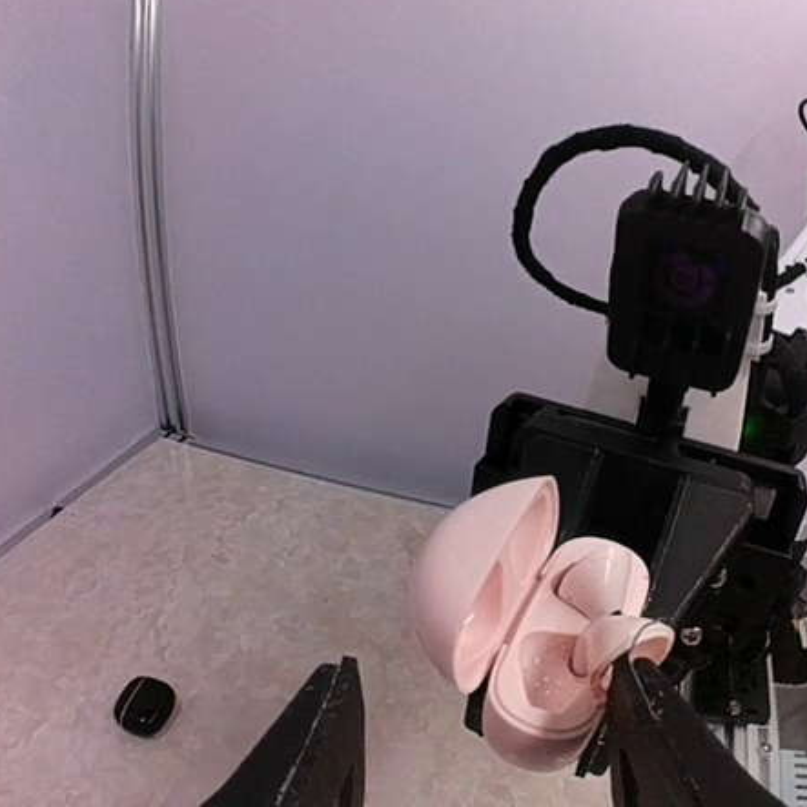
fingertips to the pink charging case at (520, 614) along approach axis	0.02 m.
